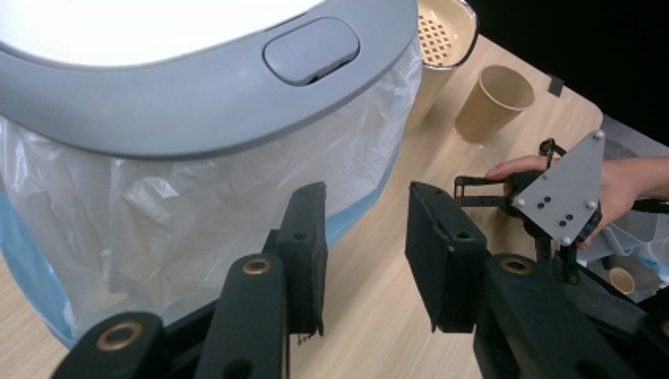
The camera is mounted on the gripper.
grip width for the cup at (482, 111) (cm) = 6
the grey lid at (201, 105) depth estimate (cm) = 11
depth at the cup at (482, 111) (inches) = 17
